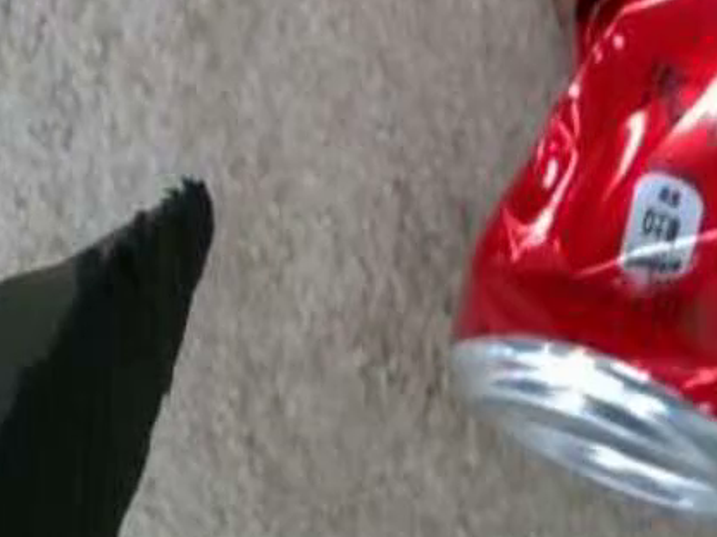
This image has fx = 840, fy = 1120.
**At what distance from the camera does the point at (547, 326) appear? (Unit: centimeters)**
12.1 centimeters.

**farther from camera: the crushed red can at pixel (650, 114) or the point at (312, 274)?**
The point at (312, 274).

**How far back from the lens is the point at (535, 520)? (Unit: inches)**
6.8 inches.

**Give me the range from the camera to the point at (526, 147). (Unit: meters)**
0.168 meters.

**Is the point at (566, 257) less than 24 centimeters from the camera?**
Yep.

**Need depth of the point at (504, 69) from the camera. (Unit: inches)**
6.7 inches.

